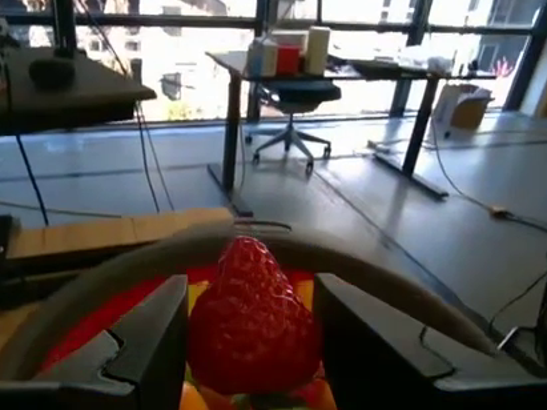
Q1. At what distance from the camera does the red strawberry appear? Tell me briefly.
A1. Seen from the camera, the red strawberry lies at a depth of 8.4 centimeters.

Q2. How wide does the red strawberry measure? Tell me briefly.
A2. The red strawberry has a width of 2.6 centimeters.

